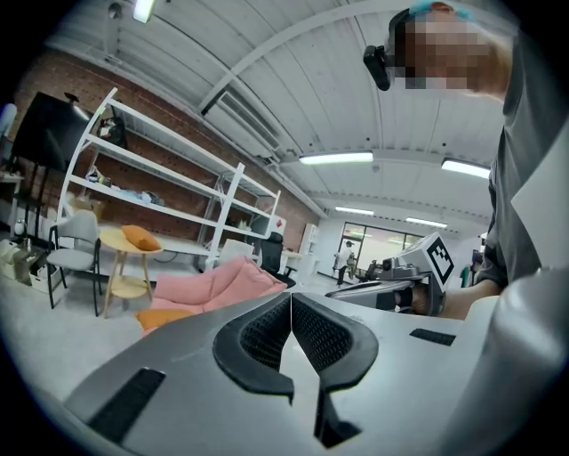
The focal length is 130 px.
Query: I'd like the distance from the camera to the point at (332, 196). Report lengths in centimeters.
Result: Close to 434.5 centimeters.
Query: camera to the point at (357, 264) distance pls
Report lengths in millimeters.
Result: I'd estimate 5287 millimeters.
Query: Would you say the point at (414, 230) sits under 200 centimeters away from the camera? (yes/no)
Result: No.
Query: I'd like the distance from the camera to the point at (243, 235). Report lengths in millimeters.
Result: It's roughly 3021 millimeters from the lens.
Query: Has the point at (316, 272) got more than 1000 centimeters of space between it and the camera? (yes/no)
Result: No.
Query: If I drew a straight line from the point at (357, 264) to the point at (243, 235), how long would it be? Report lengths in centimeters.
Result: About 480.6 centimeters, straight-line.
